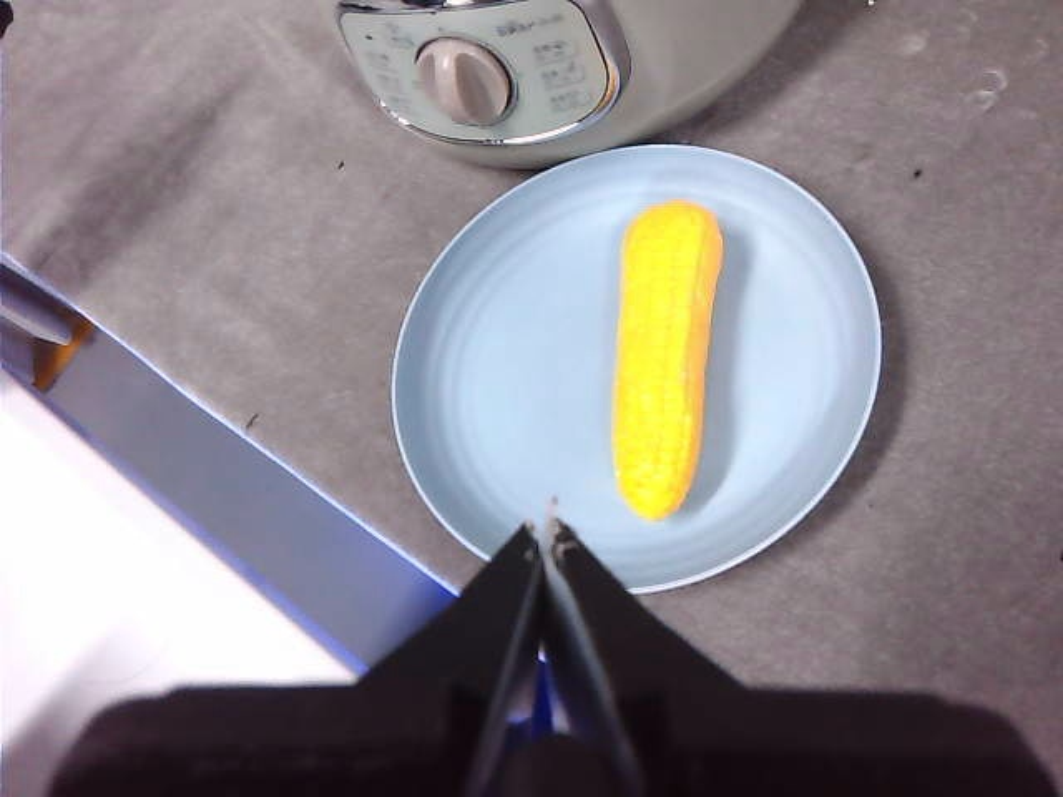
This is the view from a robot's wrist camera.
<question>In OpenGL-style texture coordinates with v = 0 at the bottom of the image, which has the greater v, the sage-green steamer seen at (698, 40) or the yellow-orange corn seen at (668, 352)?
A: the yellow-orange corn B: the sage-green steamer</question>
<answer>B</answer>
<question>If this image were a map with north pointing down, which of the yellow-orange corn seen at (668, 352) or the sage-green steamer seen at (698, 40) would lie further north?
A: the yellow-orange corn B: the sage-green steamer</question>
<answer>A</answer>
